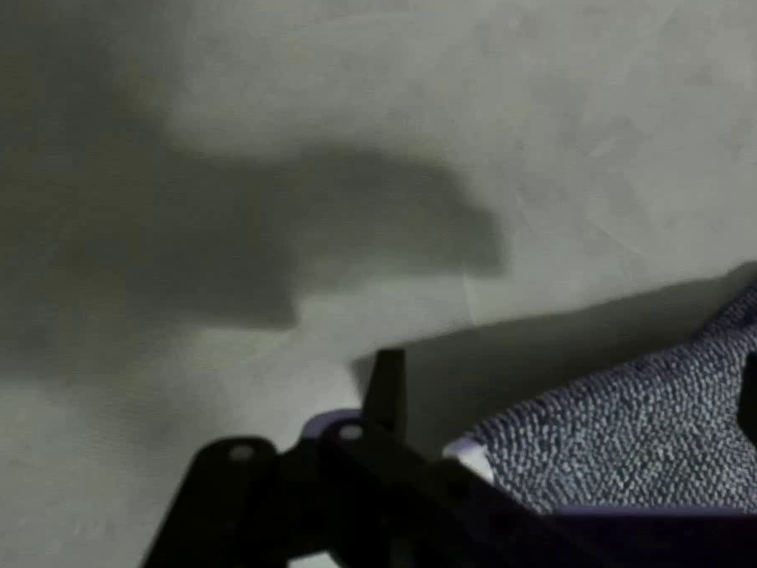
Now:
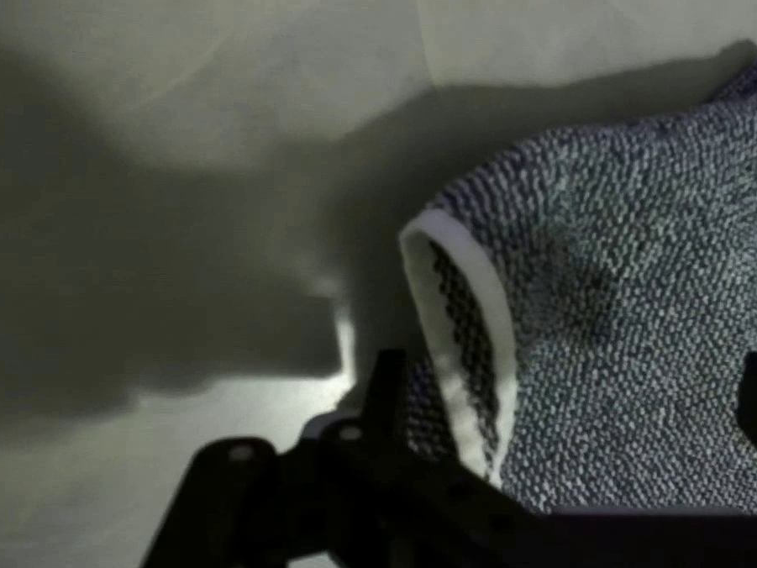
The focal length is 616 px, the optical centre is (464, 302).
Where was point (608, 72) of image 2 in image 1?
[622, 300]
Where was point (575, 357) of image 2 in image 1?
hidden
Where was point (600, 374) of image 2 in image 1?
hidden
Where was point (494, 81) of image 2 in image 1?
[522, 317]
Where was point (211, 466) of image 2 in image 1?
on the gripper
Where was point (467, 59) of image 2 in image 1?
[500, 302]
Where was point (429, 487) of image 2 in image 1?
on the gripper
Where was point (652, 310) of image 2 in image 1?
hidden
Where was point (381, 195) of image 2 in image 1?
[426, 410]
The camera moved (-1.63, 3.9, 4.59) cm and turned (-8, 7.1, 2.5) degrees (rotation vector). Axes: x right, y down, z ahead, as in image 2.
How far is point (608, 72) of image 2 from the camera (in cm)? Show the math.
Match in image 1: (622, 300)
Lens distortion: small
With the camera's turn undone = (622, 300) rotated by (8, -7.1, -2.5) degrees = (542, 209)
Disparity in y = 209 − 72 = 137 px
Pixels from centre = 209 − 302 = -93 px
Depth = (focal length × move down − pixels from centre × move ahead) ÷ disparity = (616 × 3.9 − (-93) × 4.59) ÷ 137 = (2402.4 − (-426.87)) ÷ 137 = 2829.27 ÷ 137 = 20.7 cm
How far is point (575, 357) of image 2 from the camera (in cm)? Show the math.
Match in image 1: hidden, so can't triangulate
Depth ≈ 18.3 cm
